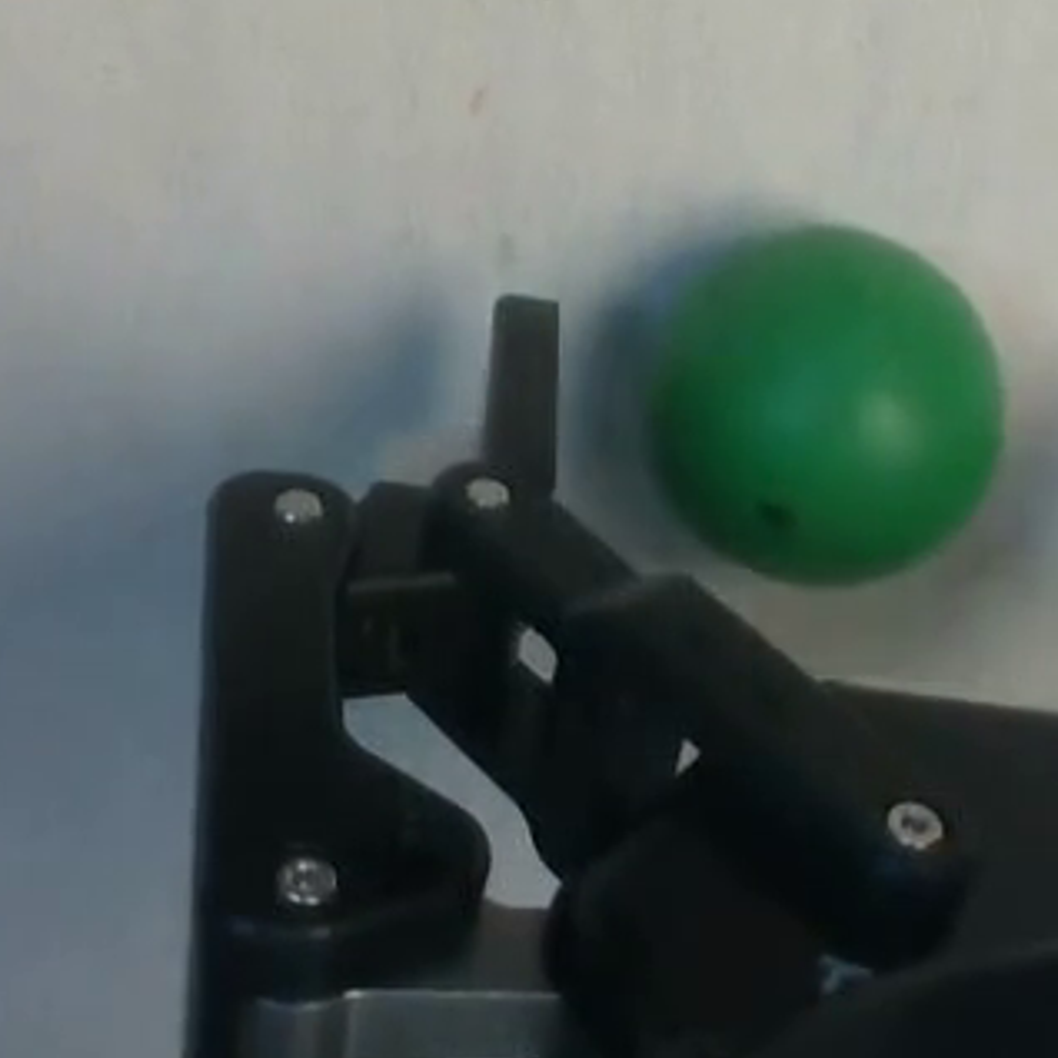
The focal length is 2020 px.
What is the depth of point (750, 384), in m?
0.23
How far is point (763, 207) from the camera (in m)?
0.25
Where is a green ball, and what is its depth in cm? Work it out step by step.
Pixel: (823, 397)
Endpoints: (643, 404), (1003, 404)
Size in the image = 1003 - 643 = 360 px
Actual size: about 4.2 cm
Distance from the camera = focal length * actual size / size in the image = 2020 * 4.2 / 360 = 23.6 cm
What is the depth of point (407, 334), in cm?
25.6
